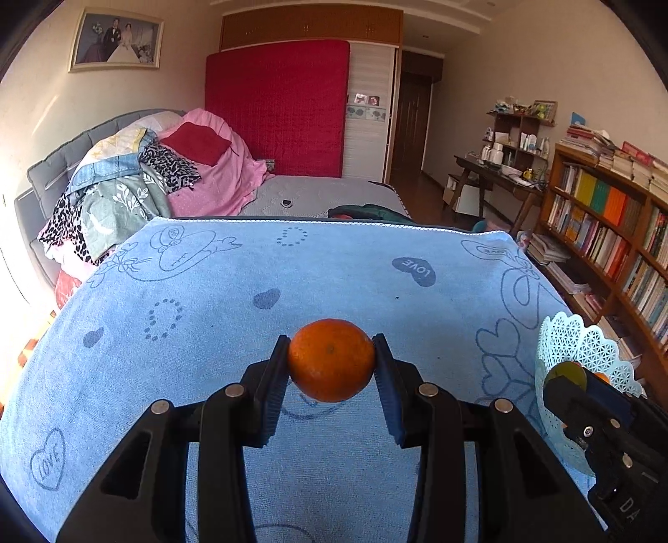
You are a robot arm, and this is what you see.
### What is the depth value of the point at column 411, row 439? A rough figure will do.
0.07 m

### What distance is the point at column 420, row 315 from the camera at? A rough figure will do.
0.29 m

### Compute the depth of the point at column 193, row 409 in camera coordinates. A rough figure will do.
0.07 m

### please estimate depth for the point at column 229, row 156
A rough figure will do.
1.58 m

